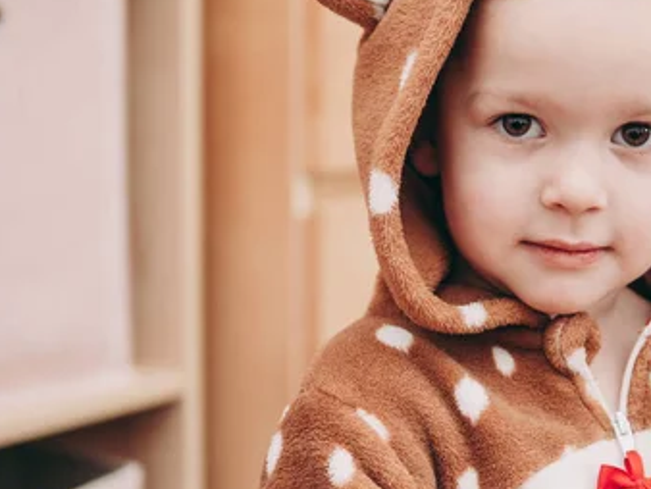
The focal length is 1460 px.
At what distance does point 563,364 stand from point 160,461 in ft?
2.12

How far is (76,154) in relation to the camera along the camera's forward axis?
4.33 ft

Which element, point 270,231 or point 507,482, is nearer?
point 507,482

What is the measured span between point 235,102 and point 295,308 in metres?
0.21

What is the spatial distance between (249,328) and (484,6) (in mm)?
659

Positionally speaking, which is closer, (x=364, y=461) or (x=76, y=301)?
(x=364, y=461)

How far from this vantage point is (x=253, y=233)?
55.8 inches

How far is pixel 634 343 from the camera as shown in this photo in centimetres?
92

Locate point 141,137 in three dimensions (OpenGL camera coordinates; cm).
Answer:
(-18, 10, -143)

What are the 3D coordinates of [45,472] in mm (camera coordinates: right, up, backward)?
(-280, -229, -1482)

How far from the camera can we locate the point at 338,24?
1379 mm

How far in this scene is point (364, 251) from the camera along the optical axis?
56.3 inches

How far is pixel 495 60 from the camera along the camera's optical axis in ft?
2.73

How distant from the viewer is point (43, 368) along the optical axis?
132 cm

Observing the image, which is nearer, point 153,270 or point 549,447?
point 549,447

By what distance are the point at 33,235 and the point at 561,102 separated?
0.61 meters

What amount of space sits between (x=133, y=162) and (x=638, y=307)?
0.64 metres

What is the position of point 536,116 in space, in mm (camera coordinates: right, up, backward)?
(121, 74, -833)

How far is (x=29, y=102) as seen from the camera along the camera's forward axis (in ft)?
4.19

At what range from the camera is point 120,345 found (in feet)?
4.55

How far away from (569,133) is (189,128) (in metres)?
0.62
